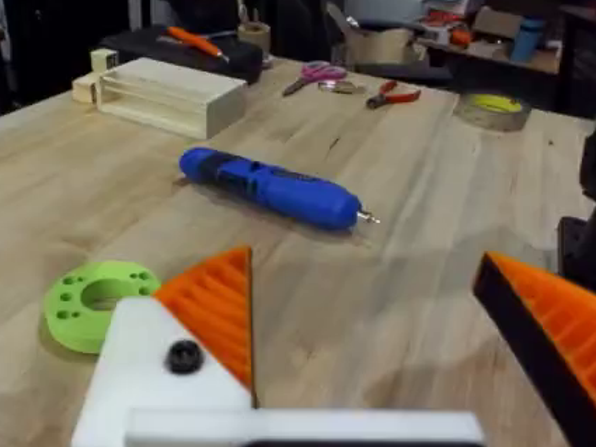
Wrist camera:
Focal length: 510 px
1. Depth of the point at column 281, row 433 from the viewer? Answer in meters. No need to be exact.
Approximately 0.10 m
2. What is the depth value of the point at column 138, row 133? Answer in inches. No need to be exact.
Approximately 26 in
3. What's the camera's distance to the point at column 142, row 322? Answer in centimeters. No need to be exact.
Approximately 14 cm
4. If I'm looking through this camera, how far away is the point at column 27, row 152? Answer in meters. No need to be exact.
Approximately 0.59 m
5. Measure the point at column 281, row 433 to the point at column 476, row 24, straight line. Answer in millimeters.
Approximately 2480 mm
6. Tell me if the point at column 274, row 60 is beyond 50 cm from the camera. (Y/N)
Y
